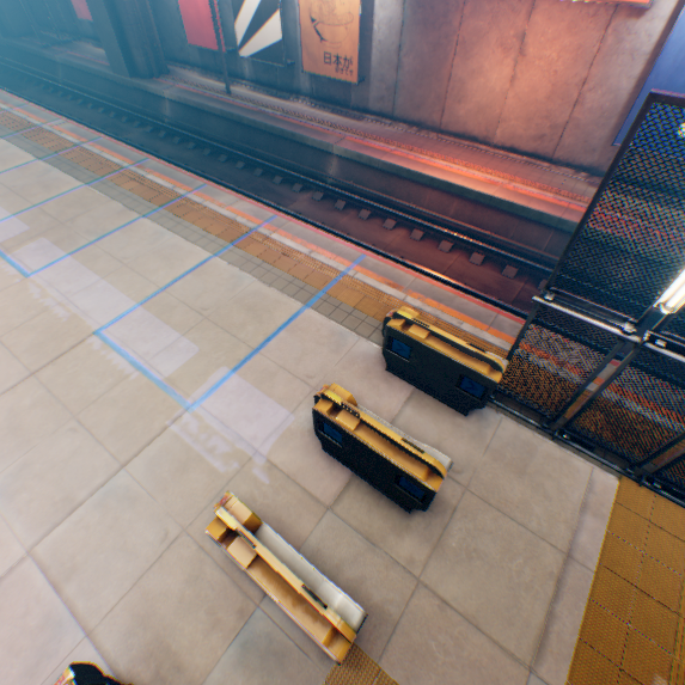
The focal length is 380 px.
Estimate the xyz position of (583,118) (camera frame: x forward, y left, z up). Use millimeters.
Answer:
(11284, -7143, 6634)

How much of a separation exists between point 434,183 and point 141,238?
9.03m

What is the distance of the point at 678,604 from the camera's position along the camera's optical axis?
5133 millimetres

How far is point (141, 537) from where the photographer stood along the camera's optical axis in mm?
5514

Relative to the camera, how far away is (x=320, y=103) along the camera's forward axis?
15955 mm

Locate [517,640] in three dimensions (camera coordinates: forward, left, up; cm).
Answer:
(488, -214, -365)

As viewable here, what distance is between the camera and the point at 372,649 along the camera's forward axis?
15.7ft

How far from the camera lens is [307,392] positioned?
7065 millimetres

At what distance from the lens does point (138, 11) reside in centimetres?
1635

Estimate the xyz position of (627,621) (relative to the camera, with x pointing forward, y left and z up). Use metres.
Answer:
(5.01, -3.57, -3.49)

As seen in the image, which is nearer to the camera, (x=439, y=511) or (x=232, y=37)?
(x=439, y=511)

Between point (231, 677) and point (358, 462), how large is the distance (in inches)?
114

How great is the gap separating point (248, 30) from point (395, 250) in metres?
11.8

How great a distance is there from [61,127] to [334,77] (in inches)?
434

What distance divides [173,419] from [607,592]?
6.87m

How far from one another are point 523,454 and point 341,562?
335cm

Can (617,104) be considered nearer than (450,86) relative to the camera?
Yes

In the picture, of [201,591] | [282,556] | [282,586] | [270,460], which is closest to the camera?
[282,586]

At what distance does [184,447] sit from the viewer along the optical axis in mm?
6369

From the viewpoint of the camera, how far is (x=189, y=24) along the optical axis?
1668 cm

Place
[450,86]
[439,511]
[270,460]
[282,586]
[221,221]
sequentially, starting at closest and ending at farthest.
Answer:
[282,586] → [439,511] → [270,460] → [221,221] → [450,86]

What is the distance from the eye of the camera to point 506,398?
7.07 meters
